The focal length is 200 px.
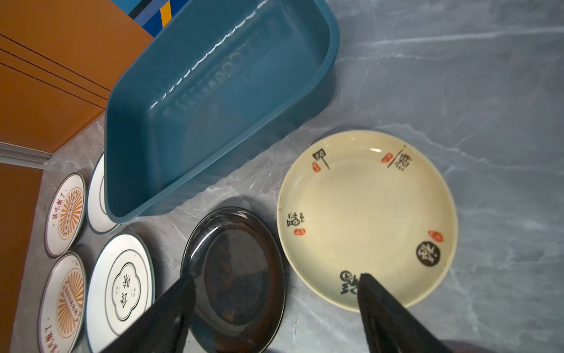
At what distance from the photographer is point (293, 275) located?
217 millimetres

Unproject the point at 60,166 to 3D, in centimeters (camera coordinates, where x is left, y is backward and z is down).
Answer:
(62.1, -57.1, -1.2)

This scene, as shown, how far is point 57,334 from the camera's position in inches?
15.28

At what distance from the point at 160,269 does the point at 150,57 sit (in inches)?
12.44

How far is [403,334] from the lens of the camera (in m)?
0.062

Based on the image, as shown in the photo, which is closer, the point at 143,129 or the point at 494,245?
the point at 494,245

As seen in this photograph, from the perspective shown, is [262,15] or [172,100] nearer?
[262,15]

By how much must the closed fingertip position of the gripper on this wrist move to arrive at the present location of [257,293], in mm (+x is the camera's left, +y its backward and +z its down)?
(19, -132, 81)

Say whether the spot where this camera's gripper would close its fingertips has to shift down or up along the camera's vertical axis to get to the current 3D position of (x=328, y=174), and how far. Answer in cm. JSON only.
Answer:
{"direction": "up", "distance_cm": 4.7}

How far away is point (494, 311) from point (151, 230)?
41.2 centimetres

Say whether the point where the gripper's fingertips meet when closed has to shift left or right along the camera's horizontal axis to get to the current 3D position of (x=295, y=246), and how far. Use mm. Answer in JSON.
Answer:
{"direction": "right", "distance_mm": 23}

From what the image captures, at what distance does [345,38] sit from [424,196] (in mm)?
193

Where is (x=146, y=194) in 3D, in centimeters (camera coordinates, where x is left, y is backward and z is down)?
(20.2, -30.9, 3.5)

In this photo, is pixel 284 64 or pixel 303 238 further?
pixel 284 64

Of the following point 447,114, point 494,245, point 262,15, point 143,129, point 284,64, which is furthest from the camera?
point 143,129

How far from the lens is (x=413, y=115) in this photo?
0.194 meters

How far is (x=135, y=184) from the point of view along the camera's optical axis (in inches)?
12.01

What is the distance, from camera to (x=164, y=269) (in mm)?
302

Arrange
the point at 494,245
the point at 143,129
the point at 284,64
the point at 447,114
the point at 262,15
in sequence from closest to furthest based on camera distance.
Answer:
the point at 494,245 < the point at 447,114 < the point at 284,64 < the point at 262,15 < the point at 143,129

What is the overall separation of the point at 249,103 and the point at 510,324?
1.029ft

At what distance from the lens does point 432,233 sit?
161 millimetres

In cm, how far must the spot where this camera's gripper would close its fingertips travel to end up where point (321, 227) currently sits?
12.6

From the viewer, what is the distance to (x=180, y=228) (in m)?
0.304

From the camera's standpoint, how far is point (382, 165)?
0.191 metres

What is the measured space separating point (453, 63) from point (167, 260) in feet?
1.373

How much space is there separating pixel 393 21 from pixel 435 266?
0.236 m

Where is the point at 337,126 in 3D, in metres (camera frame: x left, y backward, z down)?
(-0.071, -0.227, -0.047)
